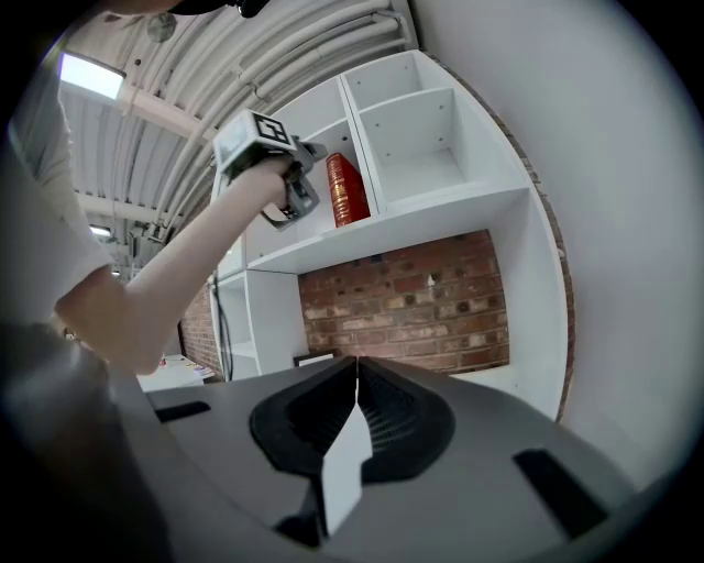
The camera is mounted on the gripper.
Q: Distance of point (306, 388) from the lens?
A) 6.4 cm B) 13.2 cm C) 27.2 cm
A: A
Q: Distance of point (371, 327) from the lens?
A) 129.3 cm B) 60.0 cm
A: B
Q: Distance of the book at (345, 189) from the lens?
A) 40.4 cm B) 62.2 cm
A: A
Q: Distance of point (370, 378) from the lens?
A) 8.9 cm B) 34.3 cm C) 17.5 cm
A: A
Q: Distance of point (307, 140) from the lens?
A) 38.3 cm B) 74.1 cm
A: A
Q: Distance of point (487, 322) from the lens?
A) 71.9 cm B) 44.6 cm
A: B
